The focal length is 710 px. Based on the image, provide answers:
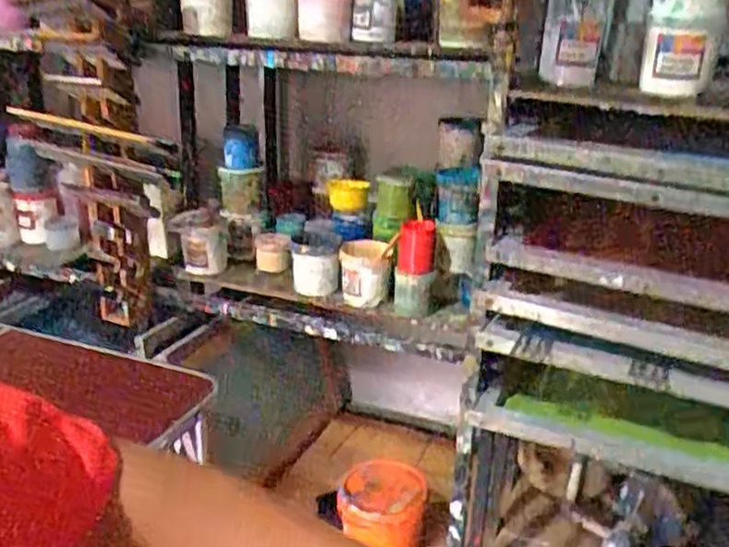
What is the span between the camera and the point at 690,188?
2.883 ft

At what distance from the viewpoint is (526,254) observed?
42.21 inches

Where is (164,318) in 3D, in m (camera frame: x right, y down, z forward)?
(-0.485, 0.108, 1.721)

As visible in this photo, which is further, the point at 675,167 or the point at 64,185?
the point at 64,185

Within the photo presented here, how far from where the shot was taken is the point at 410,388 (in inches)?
88.31

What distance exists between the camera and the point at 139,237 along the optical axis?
5.425 ft

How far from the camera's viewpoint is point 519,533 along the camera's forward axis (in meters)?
1.881

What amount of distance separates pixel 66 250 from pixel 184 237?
12.56 inches

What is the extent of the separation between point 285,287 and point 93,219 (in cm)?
48.8

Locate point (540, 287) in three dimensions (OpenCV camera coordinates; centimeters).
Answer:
(27.1, 2.2, 109.2)

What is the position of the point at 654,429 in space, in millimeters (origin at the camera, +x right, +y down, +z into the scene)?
(465, 250, 1141)

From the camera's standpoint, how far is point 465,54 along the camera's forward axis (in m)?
1.327

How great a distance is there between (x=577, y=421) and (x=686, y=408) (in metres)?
0.182

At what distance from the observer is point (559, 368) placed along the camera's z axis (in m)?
1.127

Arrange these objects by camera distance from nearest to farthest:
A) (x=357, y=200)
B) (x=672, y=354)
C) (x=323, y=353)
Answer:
1. (x=672, y=354)
2. (x=323, y=353)
3. (x=357, y=200)

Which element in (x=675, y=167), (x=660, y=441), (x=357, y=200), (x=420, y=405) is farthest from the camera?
(x=420, y=405)

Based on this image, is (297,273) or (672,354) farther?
(297,273)

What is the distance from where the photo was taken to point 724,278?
960 mm

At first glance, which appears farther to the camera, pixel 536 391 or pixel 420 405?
pixel 420 405

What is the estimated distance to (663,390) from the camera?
1.052m

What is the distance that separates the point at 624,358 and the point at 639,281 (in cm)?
12.7

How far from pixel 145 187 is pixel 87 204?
25.9 centimetres

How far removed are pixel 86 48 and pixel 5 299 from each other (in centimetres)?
80.4
